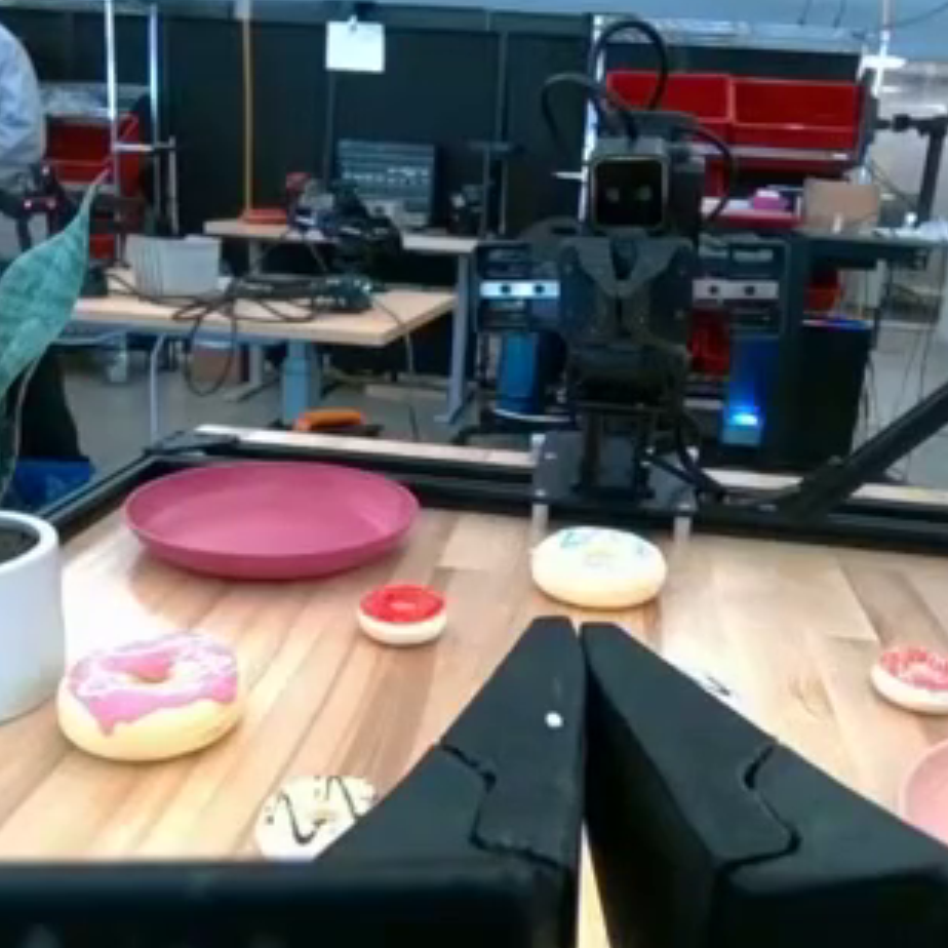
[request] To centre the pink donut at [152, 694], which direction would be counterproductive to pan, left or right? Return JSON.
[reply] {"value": "right"}
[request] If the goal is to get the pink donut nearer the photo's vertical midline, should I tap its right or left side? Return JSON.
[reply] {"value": "left"}
